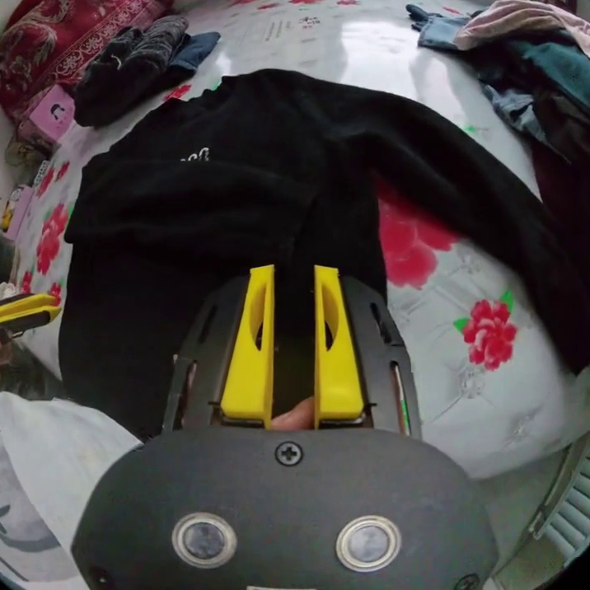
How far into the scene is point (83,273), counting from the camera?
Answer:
around 0.303 m
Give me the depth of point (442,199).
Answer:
around 0.222 m
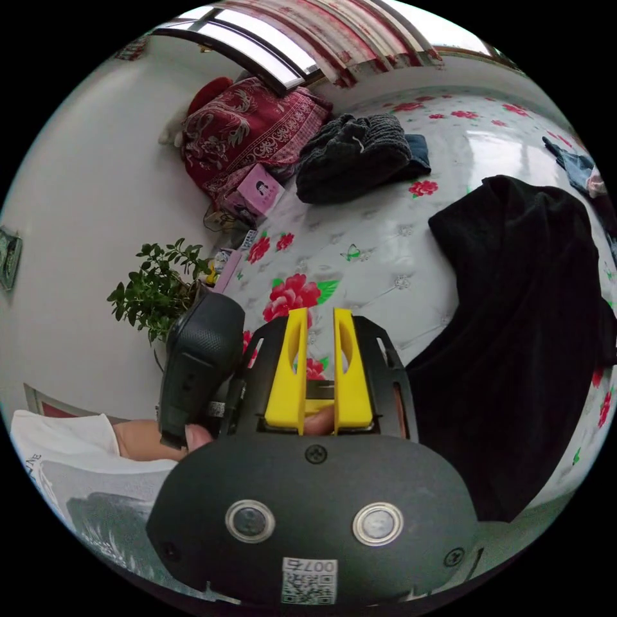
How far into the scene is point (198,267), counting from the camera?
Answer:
around 0.581 m
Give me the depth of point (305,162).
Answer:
around 0.448 m
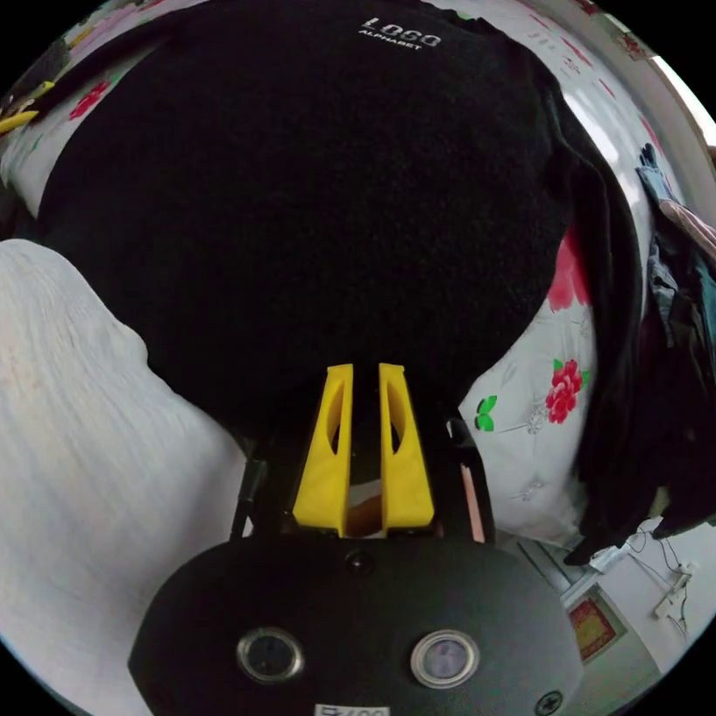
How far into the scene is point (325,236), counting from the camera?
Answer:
around 0.158 m
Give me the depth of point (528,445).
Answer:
around 0.238 m
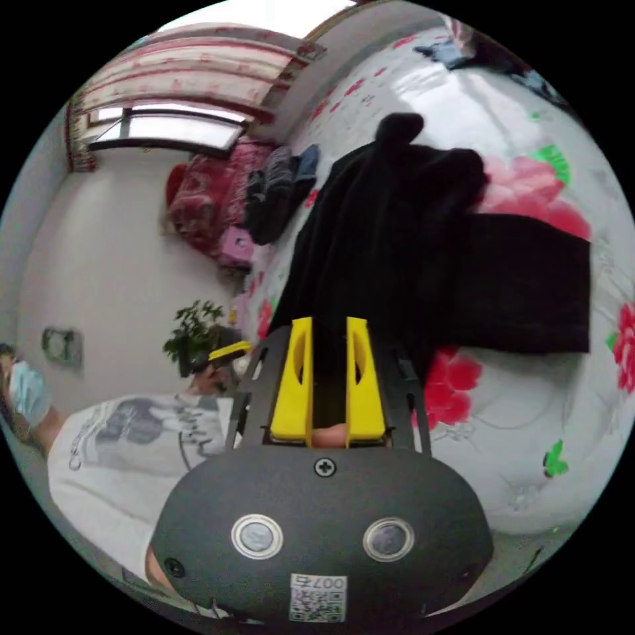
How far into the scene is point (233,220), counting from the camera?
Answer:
around 1.038 m
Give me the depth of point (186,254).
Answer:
around 1.248 m
